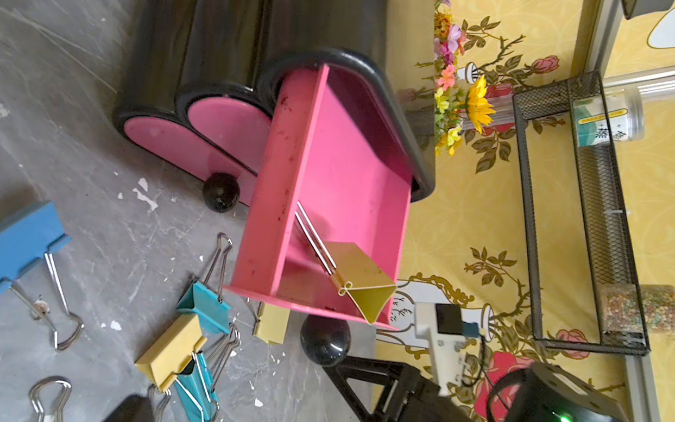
Operator: From this vantage point, how far off is pixel 366,225 (inches)?
Robot: 12.0 inches
Operator: Say which is nearer to the lens: pixel 141,83 or pixel 500,189.
Robot: Pixel 141,83
Operator: From this vantage point, how far off is pixel 53,391 (inches)?
Robot: 7.4 inches
